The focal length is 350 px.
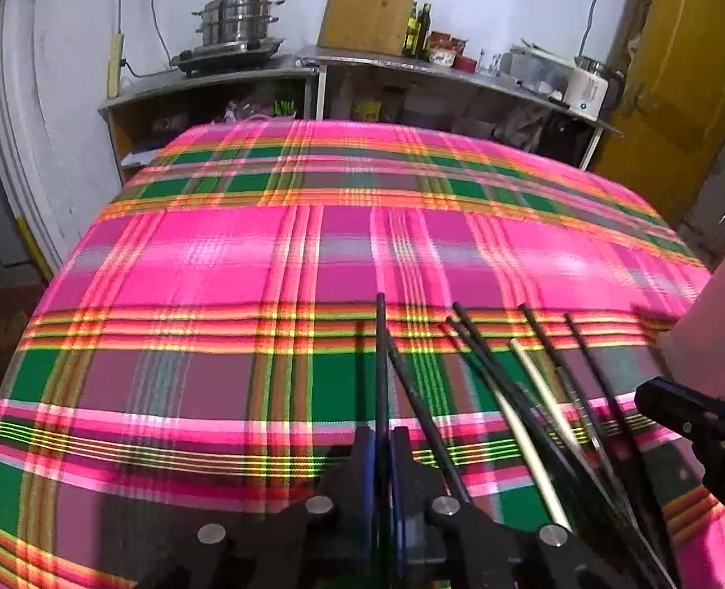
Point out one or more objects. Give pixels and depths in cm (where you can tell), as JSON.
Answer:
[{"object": "steel steamer pot", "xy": [238, 21]}, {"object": "plaid tablecloth", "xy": [218, 268], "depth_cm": 20.2}, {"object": "loose chopsticks", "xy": [519, 398], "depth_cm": 15.3}, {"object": "wooden cutting board", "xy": [368, 7]}, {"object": "single black chopstick", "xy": [380, 360], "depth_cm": 16.4}]

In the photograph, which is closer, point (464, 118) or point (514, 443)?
point (514, 443)

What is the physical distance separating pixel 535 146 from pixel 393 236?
1.521m

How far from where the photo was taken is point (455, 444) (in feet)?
0.457

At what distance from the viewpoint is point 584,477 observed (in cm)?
12.5

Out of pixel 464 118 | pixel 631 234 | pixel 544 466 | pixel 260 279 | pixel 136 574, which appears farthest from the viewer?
pixel 464 118

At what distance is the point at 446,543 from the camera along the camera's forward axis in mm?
63

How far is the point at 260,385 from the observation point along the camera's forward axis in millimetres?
151

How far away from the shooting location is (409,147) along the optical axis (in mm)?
380

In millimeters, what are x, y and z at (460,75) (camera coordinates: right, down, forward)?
(301, -739, 951)

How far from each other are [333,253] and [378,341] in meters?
0.074

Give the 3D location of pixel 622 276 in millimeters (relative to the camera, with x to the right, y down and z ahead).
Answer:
(235, -27, 253)

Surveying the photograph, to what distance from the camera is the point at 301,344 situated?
0.554ft

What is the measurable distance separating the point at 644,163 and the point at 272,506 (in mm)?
1832

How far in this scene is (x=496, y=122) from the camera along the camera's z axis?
1.318 m

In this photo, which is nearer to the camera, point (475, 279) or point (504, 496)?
point (504, 496)

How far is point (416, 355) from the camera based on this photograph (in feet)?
0.563

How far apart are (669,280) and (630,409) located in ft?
0.761
